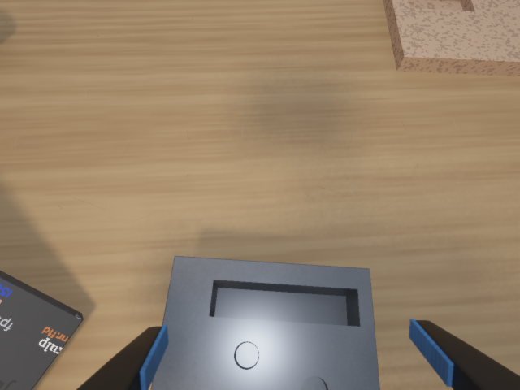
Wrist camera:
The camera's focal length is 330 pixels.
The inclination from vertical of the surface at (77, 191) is 90 degrees.
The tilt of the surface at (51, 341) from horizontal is 34 degrees.
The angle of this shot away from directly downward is 26 degrees.
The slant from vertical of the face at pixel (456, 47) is 90 degrees.
